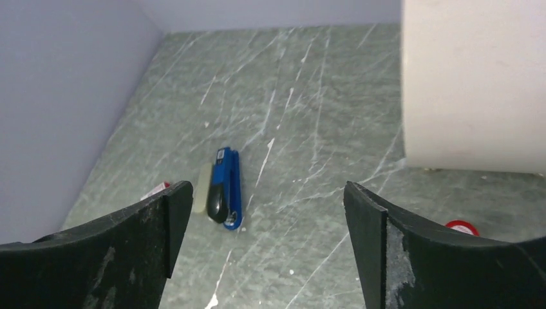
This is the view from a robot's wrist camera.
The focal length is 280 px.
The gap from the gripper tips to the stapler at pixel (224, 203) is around 33.4 cm.
